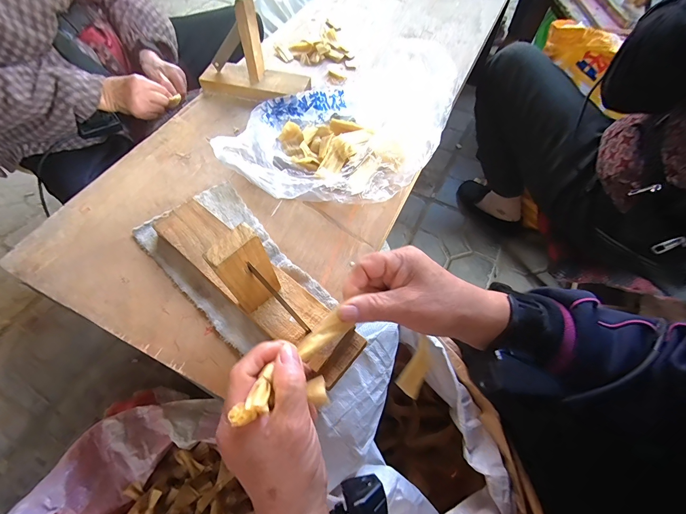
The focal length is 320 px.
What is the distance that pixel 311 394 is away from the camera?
0.246 meters

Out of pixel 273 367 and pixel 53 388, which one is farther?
pixel 53 388

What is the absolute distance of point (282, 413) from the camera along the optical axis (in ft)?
0.720

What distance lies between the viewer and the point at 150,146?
1.576 feet

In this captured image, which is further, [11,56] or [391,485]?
[11,56]

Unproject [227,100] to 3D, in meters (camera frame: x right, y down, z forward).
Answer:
(-0.191, -0.259, 0.531)

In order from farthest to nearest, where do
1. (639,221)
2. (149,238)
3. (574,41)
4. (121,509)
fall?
(574,41)
(639,221)
(121,509)
(149,238)

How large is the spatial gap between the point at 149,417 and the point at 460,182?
3.280 feet

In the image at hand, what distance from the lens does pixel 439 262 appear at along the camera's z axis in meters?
0.926

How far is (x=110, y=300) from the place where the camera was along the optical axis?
35.3 cm

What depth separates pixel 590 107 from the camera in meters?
0.595

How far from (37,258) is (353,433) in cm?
42.5

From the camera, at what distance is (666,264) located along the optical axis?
0.447 metres

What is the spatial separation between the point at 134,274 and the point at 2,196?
982mm

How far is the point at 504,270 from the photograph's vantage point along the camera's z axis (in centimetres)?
89.5

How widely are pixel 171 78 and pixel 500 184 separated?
780 millimetres

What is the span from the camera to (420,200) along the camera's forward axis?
1.020m

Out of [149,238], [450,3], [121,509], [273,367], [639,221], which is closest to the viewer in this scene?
[273,367]

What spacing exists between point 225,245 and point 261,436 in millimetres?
139

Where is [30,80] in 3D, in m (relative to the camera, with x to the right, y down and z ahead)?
(-0.508, -0.287, 0.523)

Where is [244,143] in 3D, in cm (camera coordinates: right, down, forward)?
(-12.7, -14.6, 41.5)

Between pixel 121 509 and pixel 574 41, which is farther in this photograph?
pixel 574 41

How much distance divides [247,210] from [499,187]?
2.256 ft
